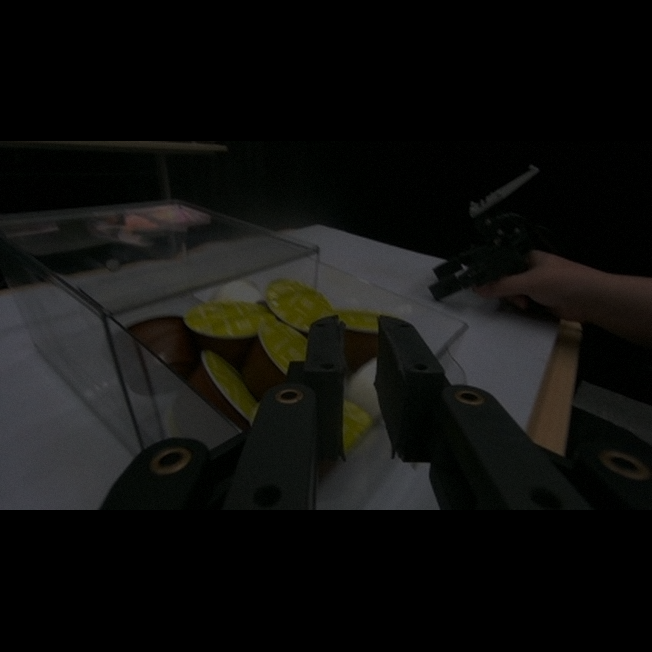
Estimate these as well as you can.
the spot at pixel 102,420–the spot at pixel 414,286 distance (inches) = 19.8
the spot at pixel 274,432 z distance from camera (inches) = 2.5
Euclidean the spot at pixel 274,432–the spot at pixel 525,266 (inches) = 21.9
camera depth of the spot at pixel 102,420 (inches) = 10.5
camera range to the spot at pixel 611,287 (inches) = 17.3
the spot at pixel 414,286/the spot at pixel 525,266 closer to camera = spot at pixel 525,266
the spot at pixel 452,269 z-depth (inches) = 22.0
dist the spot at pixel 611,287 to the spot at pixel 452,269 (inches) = 8.2
